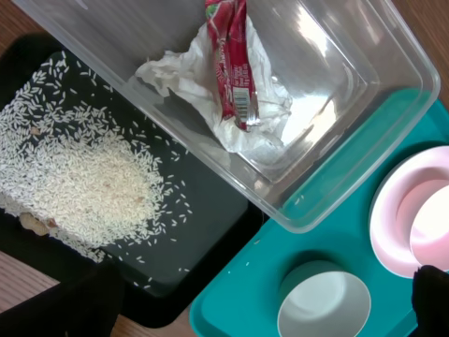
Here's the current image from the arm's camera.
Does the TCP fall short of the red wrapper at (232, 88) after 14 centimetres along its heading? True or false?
True
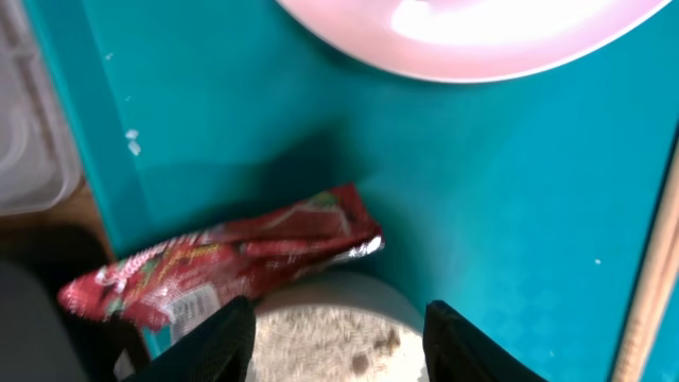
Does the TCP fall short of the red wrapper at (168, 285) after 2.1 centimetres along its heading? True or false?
True
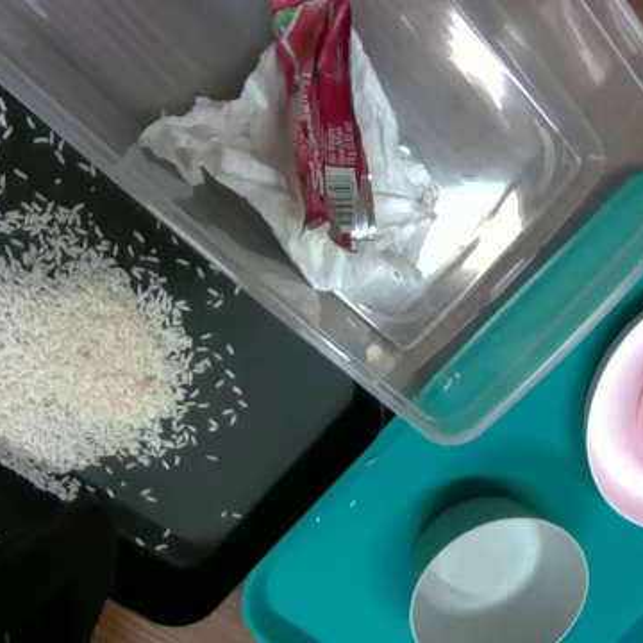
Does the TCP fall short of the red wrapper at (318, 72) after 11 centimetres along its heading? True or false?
True
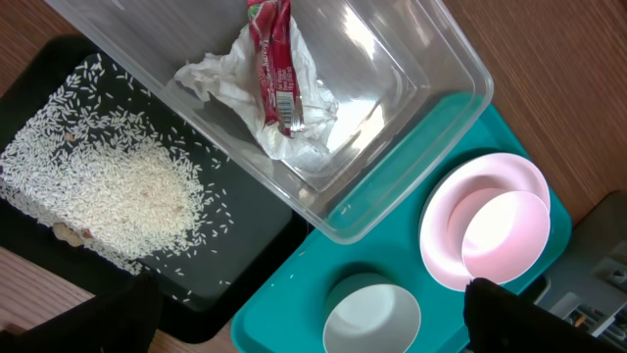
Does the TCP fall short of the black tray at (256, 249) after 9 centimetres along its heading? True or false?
True
